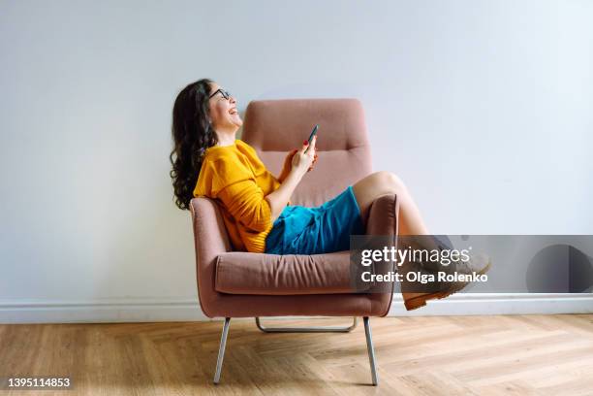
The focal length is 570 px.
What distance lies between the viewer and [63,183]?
2.33m

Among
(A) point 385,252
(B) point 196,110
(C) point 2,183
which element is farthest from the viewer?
(C) point 2,183

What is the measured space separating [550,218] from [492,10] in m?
0.94

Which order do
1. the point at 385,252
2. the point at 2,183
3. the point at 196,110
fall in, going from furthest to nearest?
1. the point at 2,183
2. the point at 196,110
3. the point at 385,252

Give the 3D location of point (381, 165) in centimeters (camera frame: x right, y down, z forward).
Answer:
(36, -14, 244)

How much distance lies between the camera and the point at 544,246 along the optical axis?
2.50m

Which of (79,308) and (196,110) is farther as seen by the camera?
(79,308)

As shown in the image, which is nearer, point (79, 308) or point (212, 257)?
point (212, 257)

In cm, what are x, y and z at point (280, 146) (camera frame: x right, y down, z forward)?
(-6, -20, 219)

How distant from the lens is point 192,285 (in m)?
2.39

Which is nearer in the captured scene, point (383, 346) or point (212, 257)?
point (212, 257)

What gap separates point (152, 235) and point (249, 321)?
1.78 ft

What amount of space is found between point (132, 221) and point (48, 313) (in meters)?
0.50

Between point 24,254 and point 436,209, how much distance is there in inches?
68.3

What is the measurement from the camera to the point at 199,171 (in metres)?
1.83

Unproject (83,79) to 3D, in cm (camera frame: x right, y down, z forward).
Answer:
(-86, -48, 231)

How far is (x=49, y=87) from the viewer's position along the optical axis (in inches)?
90.7

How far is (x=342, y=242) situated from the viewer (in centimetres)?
171

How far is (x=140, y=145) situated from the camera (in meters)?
2.36

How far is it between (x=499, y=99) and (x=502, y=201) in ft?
1.44

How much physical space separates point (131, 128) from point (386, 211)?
126 cm

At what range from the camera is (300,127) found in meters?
2.19

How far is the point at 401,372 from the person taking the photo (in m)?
1.74
